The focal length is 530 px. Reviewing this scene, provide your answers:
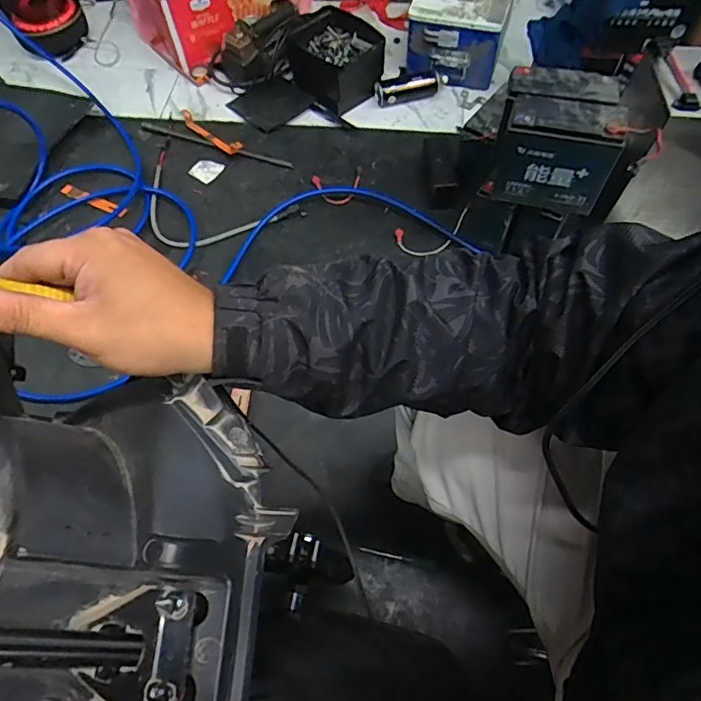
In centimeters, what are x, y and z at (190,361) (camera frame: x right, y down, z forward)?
(-9.6, 0.7, 31.7)

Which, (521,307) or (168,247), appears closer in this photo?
(521,307)

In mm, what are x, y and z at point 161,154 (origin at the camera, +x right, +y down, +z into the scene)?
(-463, -478, 1290)

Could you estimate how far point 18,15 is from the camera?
1.392 metres

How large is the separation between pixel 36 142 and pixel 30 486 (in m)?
1.227

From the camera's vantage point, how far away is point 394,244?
1.153 meters

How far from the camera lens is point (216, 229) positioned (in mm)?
1191

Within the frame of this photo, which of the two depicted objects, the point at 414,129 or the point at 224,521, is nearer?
the point at 224,521

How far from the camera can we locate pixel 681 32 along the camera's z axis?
112.4 centimetres

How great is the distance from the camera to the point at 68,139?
4.381ft

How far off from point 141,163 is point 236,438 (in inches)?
45.13

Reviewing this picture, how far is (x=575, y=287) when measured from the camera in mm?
330

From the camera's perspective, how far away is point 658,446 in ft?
0.863

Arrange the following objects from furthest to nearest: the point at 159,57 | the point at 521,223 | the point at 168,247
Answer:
the point at 159,57 > the point at 168,247 > the point at 521,223

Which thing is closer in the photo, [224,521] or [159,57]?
[224,521]

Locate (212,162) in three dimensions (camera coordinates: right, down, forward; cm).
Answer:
(-33.0, -45.1, 126.5)

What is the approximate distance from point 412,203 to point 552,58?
0.578 m

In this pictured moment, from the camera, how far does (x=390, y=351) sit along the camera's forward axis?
0.347m

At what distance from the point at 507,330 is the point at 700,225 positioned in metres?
0.934

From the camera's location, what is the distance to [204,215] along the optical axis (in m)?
1.184

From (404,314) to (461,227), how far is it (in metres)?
0.879

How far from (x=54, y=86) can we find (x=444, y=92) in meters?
1.029

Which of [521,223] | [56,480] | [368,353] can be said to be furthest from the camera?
[521,223]
